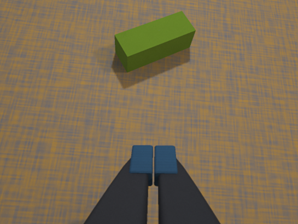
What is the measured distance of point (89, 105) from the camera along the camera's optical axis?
315mm

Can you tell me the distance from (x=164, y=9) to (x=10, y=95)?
22.8 centimetres

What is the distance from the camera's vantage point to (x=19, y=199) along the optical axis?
0.27m

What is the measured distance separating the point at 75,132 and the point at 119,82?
8.0 cm

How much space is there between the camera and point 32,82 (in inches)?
12.63

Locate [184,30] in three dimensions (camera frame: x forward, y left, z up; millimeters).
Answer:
(329, -43, 98)

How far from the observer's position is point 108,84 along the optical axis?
32.8cm

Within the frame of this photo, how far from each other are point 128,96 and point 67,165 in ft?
0.34

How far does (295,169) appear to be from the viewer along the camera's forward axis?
30.4 cm

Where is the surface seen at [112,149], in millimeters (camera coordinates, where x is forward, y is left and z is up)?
(296, 39, -41)

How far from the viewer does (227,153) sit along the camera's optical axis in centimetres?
30.5

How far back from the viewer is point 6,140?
0.29 meters

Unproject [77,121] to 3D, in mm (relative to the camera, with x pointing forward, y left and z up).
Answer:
(306, 79, -10)

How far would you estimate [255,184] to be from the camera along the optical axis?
29.3 cm

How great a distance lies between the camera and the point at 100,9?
37.3 centimetres

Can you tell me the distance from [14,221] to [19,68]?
17.0 cm
